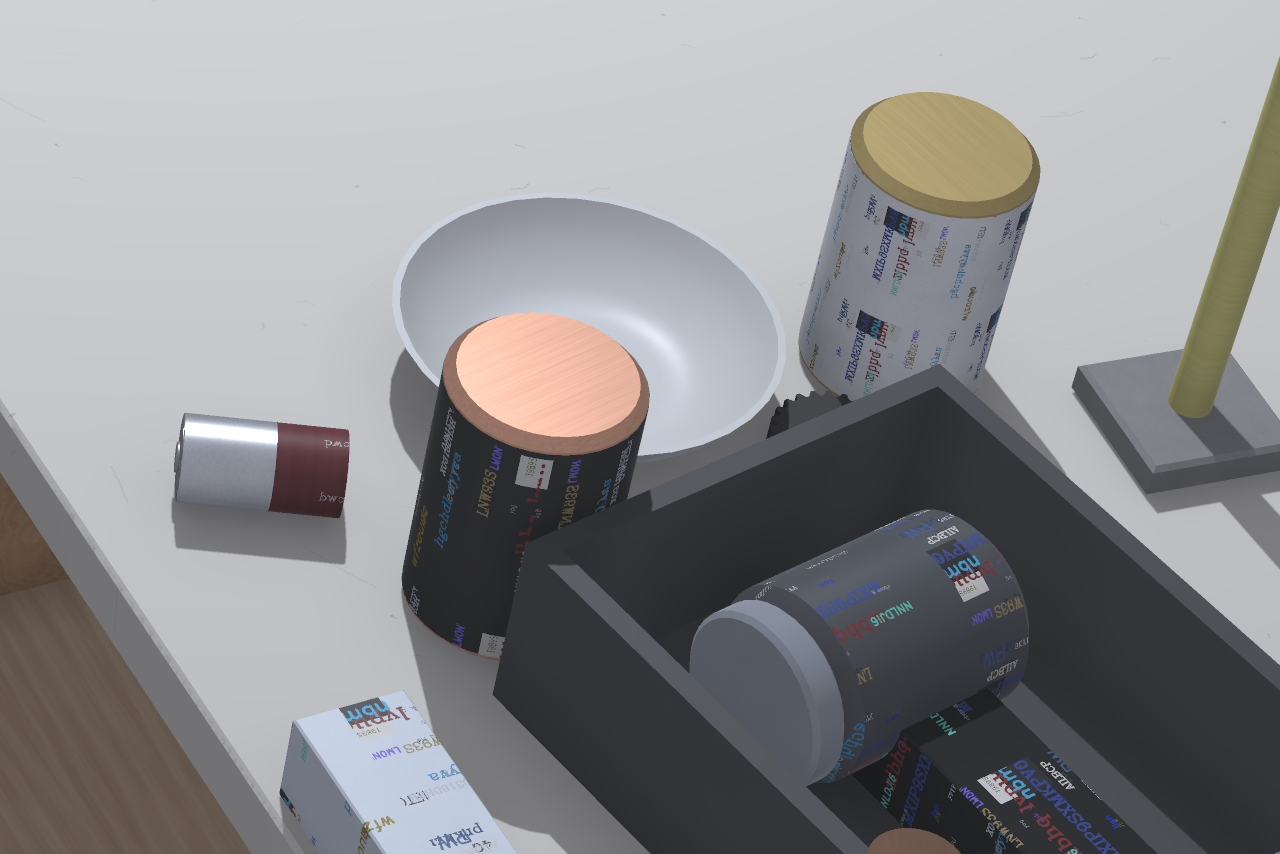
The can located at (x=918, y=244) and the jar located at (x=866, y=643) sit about 0.2 m from each other.
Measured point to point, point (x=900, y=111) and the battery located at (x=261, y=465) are 0.3 m apart.
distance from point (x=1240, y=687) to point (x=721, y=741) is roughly 0.2 m
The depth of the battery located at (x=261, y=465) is 1.8 m.
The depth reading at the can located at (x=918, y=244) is 1.9 m.
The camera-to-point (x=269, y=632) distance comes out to 1.8 m.
